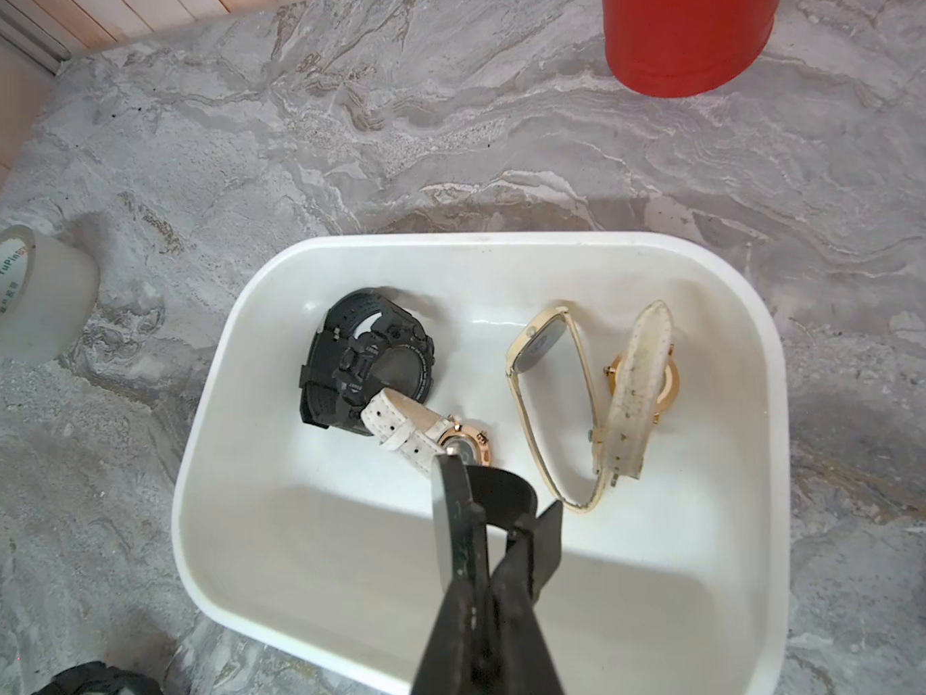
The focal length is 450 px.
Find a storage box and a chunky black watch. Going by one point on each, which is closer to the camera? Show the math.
Storage box: at (324, 561), depth ≈ 24.7 cm
Chunky black watch: at (369, 358), depth ≈ 21.7 cm
Compare the depths: 21.7 < 24.7
Answer: chunky black watch
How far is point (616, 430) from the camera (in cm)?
15.7
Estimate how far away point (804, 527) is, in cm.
18.7
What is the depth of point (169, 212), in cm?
39.6
